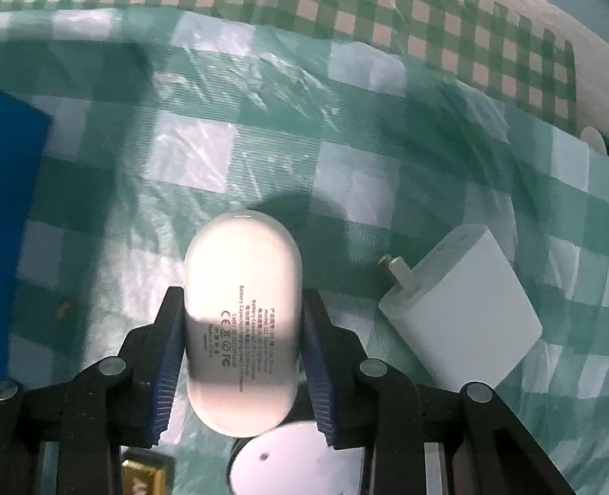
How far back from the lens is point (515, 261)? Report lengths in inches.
roughly 6.3 in

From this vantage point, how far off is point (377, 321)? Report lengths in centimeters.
roughly 15.4 cm

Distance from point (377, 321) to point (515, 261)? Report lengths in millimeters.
roughly 77 mm

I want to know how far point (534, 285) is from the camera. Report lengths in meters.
roughly 0.162 m

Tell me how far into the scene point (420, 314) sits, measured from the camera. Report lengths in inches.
roughly 5.0 in

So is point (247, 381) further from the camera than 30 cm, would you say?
no

